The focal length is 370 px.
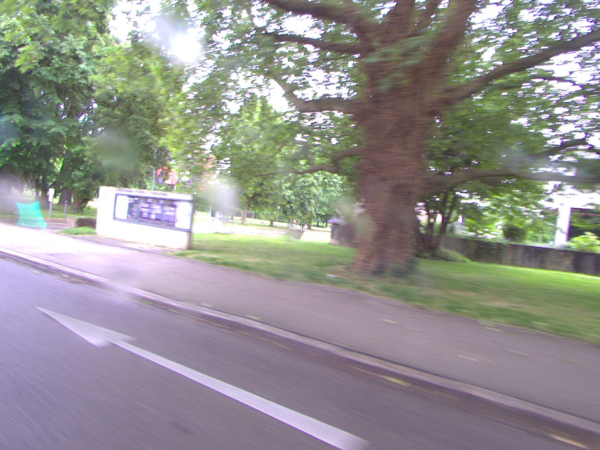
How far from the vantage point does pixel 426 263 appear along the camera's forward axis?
18.0 metres

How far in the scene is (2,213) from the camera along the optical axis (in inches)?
757

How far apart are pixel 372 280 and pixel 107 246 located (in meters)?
8.74

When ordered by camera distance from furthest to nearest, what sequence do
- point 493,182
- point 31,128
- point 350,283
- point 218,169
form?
point 31,128 > point 218,169 > point 493,182 > point 350,283

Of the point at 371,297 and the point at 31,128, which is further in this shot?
the point at 31,128

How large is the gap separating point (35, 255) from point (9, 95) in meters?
23.0

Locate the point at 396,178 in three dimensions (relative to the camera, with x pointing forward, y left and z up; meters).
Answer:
(7.95, -2.07, 0.96)

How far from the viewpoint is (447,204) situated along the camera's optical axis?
2133 centimetres

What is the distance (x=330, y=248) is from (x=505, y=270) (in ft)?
29.9

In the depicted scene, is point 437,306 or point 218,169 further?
point 218,169

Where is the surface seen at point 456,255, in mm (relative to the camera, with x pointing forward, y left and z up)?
(21626, -9259, -1768)

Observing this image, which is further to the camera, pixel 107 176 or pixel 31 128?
pixel 107 176

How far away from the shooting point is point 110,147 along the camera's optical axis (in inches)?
830

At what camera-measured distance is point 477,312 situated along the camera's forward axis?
671 centimetres

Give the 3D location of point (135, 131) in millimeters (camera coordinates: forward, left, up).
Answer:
(22560, 9868, 5410)

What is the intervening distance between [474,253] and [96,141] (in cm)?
2363

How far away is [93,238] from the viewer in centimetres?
1361

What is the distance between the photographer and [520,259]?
71.2 ft

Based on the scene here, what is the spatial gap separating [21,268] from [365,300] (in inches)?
295

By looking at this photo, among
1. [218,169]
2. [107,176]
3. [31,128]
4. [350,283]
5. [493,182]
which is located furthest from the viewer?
[107,176]

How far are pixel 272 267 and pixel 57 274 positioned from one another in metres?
4.82

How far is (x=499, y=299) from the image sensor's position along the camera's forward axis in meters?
8.17

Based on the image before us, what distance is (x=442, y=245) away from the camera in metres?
22.3
